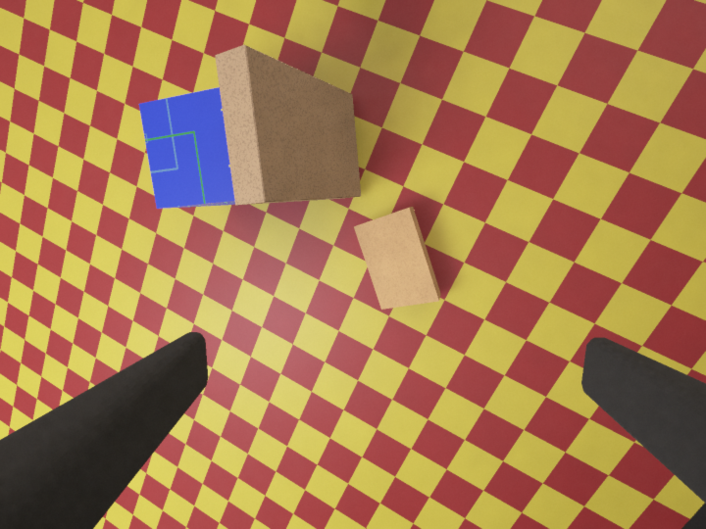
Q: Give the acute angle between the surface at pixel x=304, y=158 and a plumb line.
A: 11°
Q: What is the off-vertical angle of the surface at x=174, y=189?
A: 90°
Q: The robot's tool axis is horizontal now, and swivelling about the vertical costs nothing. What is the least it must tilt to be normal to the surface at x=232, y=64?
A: 79°
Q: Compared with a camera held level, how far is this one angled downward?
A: 71°
